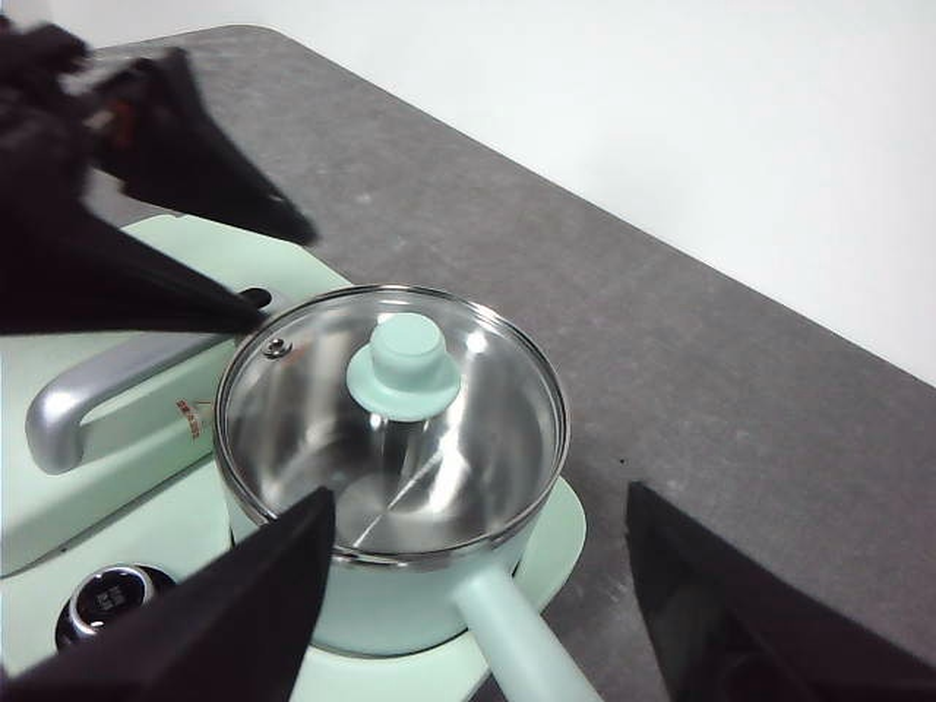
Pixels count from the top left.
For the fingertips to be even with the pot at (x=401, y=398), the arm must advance 0.147 m.
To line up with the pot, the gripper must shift left.
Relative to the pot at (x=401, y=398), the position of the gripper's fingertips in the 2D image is lower.
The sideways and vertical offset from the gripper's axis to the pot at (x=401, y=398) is 0.034 m left and 0.048 m down.
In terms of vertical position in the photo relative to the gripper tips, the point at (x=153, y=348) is further up.
